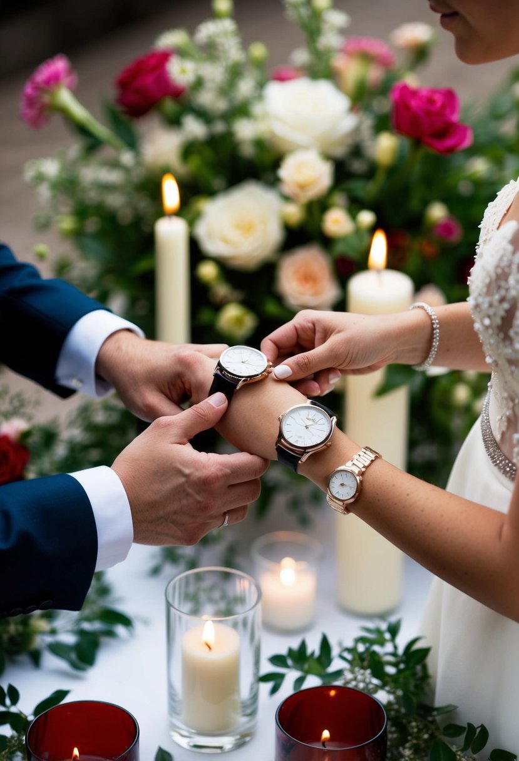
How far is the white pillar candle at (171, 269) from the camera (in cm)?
129.6
